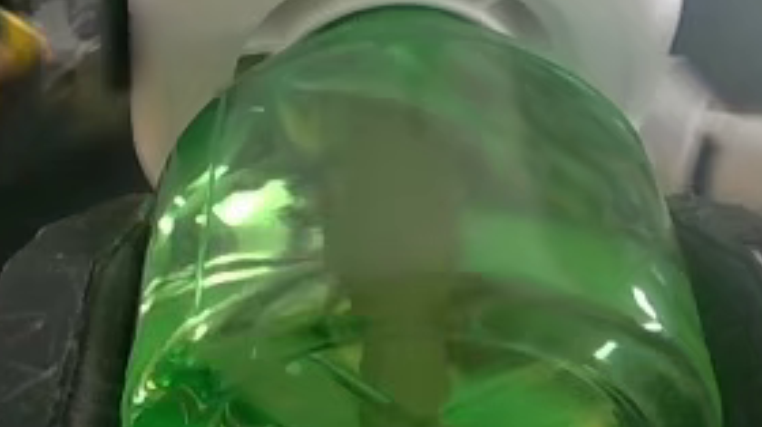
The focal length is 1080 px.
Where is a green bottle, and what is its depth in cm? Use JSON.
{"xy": [420, 379], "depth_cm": 7.3}
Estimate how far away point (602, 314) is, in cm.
7.0
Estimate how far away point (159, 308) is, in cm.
7.4
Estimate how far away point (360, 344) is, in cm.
7.1
